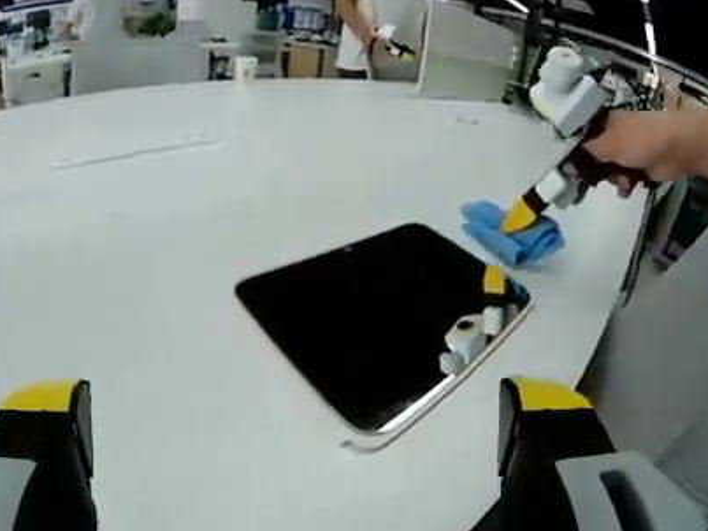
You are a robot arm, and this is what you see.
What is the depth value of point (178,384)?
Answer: That's 20.3cm.
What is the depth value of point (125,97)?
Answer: That's 82.4cm.
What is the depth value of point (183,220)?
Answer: That's 35.6cm.
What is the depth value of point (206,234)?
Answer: That's 34.3cm.
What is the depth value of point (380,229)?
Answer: That's 41.6cm.
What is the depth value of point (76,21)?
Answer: That's 143.8cm.
